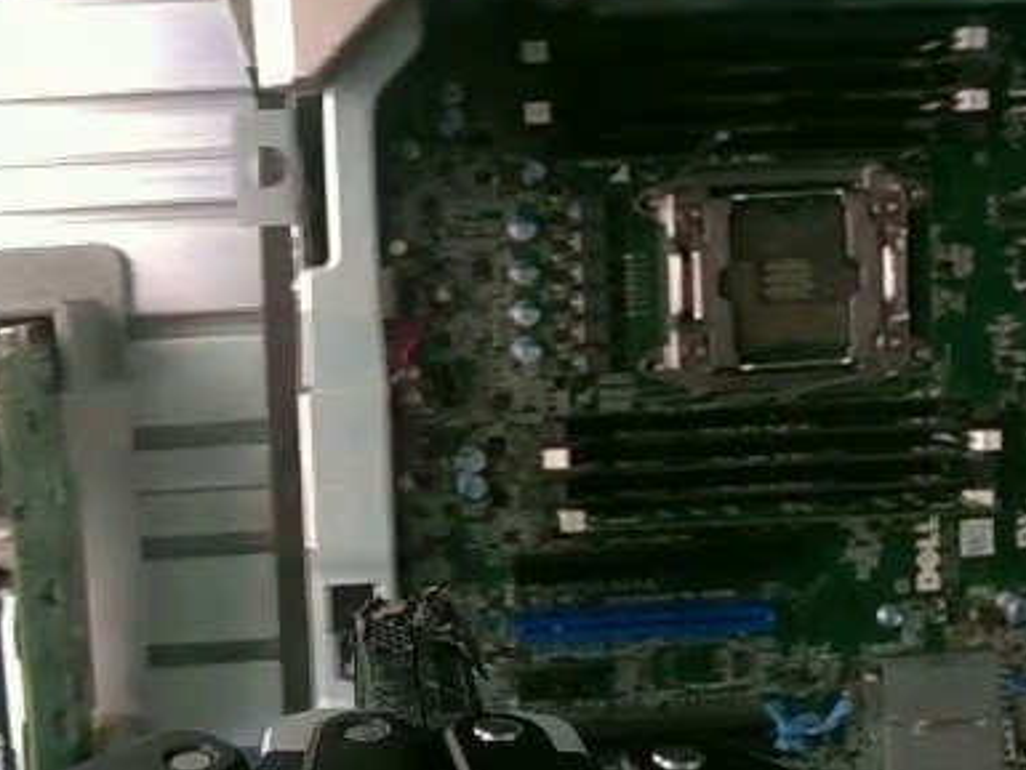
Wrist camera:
the processor socket @ (787, 257) span across:
0.09 m.
camera range to the processor socket @ (787, 257):
0.37 m.
